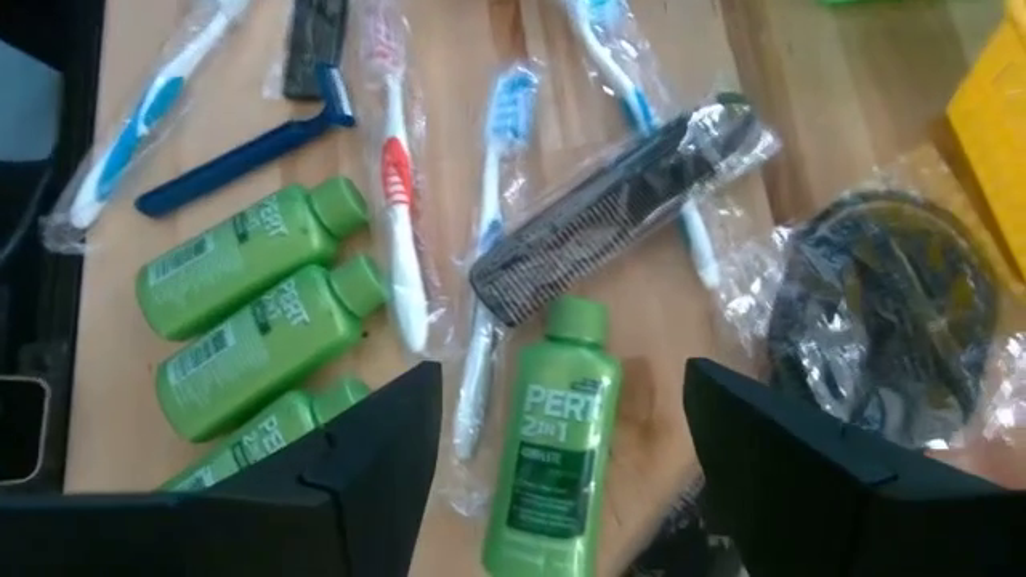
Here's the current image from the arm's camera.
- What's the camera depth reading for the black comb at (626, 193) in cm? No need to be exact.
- Roughly 20cm.
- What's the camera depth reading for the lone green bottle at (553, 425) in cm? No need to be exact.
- Roughly 17cm.
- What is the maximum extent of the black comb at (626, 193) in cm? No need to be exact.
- Roughly 13cm.
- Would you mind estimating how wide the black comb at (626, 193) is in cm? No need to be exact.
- Roughly 3cm.
